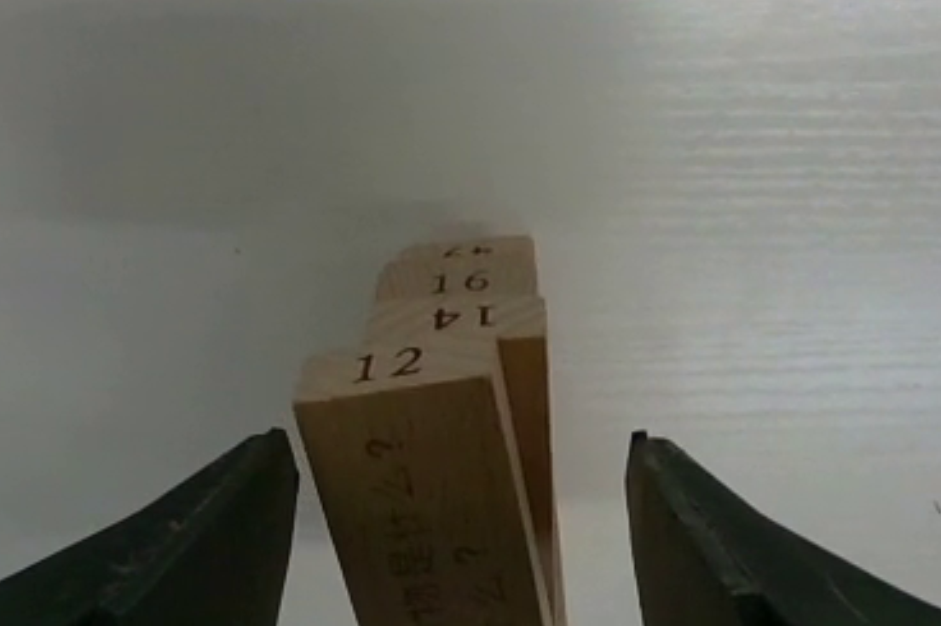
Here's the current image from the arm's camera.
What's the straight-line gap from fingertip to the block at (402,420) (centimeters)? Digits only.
3.2

